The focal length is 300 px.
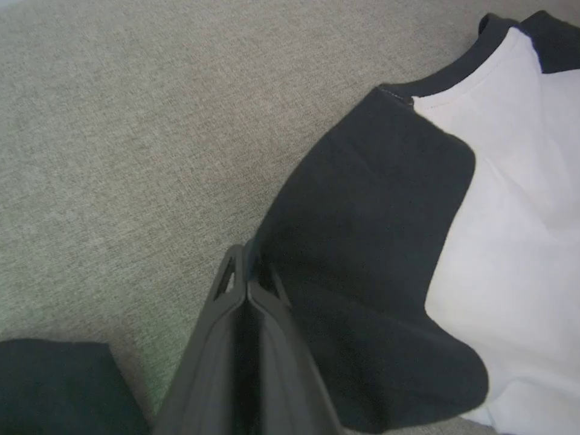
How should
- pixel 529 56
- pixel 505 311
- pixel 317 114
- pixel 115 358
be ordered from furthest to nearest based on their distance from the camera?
pixel 529 56
pixel 317 114
pixel 505 311
pixel 115 358

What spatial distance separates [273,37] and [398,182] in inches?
5.16

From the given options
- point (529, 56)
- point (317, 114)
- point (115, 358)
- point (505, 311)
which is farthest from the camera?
point (529, 56)

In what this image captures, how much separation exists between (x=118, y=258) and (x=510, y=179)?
214 mm

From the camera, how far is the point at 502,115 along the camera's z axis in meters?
0.201

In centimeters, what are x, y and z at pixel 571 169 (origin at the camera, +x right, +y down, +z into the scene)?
(17.7, -3.0, 19.8)

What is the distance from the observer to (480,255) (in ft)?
0.523

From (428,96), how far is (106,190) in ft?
0.645

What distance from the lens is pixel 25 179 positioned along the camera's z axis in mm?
128

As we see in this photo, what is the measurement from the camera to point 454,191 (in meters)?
0.170

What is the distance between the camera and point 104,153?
0.142 metres

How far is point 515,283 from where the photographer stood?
0.157 meters

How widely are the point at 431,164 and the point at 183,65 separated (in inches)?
6.26

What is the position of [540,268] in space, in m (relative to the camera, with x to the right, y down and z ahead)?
(0.127, 0.026, 0.161)

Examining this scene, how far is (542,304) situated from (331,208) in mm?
113

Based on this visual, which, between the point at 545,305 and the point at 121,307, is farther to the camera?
the point at 545,305

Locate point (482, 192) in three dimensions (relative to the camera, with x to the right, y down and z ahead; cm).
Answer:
(10.4, -1.4, 17.1)

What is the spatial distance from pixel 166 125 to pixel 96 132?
0.036m

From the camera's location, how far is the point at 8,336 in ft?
0.343

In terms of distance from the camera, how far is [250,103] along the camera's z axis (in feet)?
0.568

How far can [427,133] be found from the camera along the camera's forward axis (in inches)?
7.20

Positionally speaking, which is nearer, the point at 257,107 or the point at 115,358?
the point at 115,358
